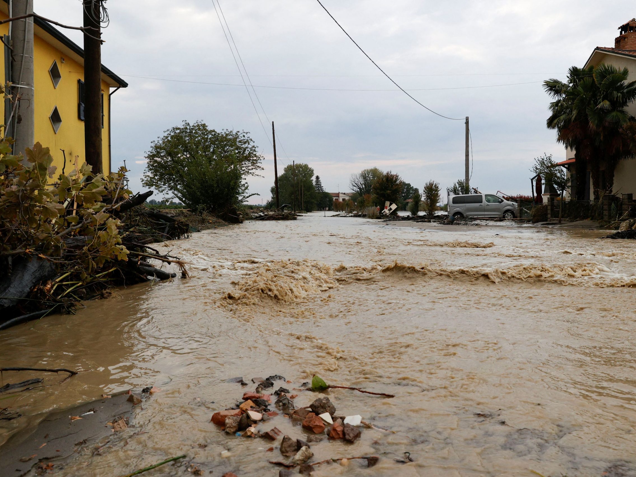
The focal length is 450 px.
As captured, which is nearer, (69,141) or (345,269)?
(345,269)

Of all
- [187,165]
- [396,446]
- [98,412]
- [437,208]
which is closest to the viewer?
[396,446]

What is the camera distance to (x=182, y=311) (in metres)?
4.80

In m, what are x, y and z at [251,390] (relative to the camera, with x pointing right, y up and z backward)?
(-0.40, -0.91, -2.72)

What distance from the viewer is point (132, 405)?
252cm

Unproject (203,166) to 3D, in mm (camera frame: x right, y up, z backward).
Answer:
(-6309, 3963, -25014)

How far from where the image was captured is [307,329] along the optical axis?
165 inches

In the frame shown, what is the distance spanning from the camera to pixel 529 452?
193 cm

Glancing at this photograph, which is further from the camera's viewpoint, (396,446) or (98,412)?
(98,412)

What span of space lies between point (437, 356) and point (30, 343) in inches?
125

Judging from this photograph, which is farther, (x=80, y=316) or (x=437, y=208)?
(x=437, y=208)

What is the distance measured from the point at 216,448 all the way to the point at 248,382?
2.72ft

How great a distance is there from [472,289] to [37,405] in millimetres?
4778

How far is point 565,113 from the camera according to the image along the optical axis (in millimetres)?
23968

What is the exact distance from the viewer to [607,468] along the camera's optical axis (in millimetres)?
1791

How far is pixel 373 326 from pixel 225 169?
21.7 m

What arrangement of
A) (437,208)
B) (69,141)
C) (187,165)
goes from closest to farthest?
1. (69,141)
2. (187,165)
3. (437,208)

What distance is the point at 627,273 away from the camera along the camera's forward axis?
6414 mm

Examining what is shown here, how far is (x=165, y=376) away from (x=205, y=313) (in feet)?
5.85

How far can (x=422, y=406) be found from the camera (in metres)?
2.44

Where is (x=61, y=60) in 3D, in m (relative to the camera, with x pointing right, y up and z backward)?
(-8.77, 6.08, -15.71)

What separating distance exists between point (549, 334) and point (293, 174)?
5815 cm

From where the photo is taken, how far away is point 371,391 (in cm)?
267
